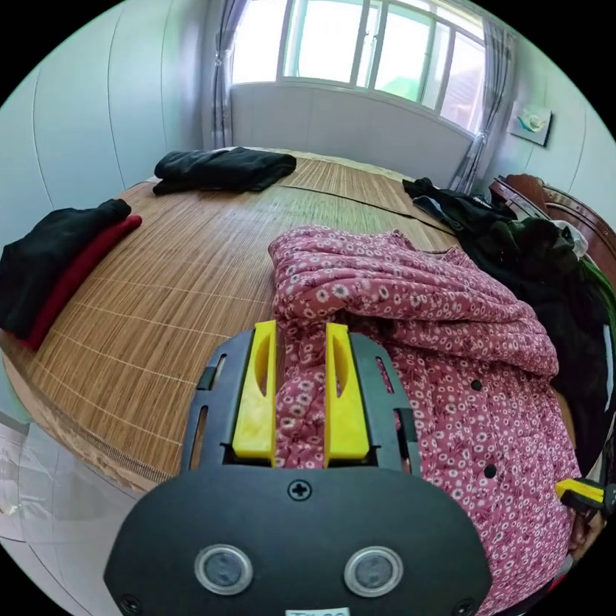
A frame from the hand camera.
(1) Estimate the distance from the camera to point (153, 202). No need to be exact.
Solution: 55 centimeters
(2) Estimate the distance from the camera to point (175, 216). No need to be exact.
Solution: 48 centimeters
(3) For this image, determine the depth of point (361, 249). No need to be exact.
Solution: 28 centimeters
(4) Tell me how far into the scene point (195, 165) sits, measured from the camera. No need to be exact.
Solution: 59 centimeters
(5) Work out how far point (175, 216) is from point (195, 165). No need to be exact.
Solution: 28 centimeters
(6) How far away does point (469, 408) sit from the point where this was shot? No need to be exact.
Solution: 20 centimeters
(7) Can you measure point (171, 487) to point (185, 290)? No need to be exact.
Solution: 33 centimeters
